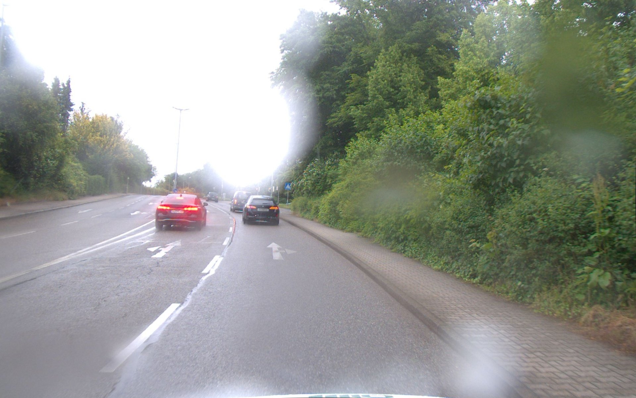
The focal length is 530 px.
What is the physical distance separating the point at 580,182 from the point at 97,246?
1260 cm

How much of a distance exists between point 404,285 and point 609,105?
4.07 meters

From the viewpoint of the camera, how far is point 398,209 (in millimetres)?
14639

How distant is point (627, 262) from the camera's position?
7655mm

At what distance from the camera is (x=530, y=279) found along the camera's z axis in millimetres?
7899

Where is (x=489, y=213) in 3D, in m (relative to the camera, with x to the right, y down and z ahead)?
(2.99, 0.29, 9.62)

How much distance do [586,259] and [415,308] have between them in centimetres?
229

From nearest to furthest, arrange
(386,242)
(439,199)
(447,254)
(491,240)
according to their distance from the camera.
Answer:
(491,240) < (447,254) < (439,199) < (386,242)

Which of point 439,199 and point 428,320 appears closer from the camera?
point 428,320

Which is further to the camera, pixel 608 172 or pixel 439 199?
pixel 439 199

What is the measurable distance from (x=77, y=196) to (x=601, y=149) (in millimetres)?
50220

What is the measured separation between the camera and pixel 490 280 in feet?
30.4

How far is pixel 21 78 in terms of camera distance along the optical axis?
2840 cm

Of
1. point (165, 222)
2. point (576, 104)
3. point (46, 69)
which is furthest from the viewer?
point (46, 69)

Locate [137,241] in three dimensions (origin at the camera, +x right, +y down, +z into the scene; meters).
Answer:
(-5.84, 1.37, 16.84)

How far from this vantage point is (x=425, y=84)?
3842 cm

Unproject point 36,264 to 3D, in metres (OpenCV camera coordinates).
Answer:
(-5.89, 1.35, 11.01)

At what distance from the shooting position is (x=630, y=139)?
7.01m

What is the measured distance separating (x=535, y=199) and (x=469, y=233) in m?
2.50

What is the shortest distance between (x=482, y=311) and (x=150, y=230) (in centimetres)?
1669

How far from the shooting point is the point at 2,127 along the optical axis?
1130 inches

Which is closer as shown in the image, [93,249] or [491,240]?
[491,240]

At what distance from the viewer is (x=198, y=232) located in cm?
2105
